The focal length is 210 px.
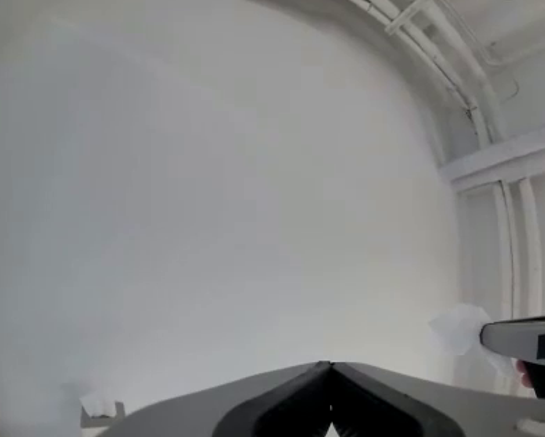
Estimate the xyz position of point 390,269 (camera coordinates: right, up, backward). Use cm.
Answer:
(49.2, -20.6, -76.3)

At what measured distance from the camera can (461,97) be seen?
110.9 cm

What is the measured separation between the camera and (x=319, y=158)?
770 millimetres

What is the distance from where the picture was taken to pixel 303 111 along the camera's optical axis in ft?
2.634

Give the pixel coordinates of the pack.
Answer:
(100, 411)

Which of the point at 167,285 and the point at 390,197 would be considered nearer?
the point at 167,285

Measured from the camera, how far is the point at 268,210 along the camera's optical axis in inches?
25.51

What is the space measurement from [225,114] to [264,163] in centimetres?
20.7

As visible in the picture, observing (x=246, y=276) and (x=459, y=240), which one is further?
(x=459, y=240)

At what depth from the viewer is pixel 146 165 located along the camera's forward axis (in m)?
0.562

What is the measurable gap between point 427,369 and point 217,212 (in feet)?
4.053

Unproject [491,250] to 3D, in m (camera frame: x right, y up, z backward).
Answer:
(1.531, -0.151, -0.965)

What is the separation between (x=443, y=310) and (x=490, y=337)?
115.1 cm

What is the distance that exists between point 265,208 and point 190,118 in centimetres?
36.3

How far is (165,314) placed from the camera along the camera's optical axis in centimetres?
47.9

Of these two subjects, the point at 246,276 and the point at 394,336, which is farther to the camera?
the point at 394,336

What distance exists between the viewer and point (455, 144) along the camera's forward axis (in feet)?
4.369

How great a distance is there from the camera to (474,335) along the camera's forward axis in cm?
11.0
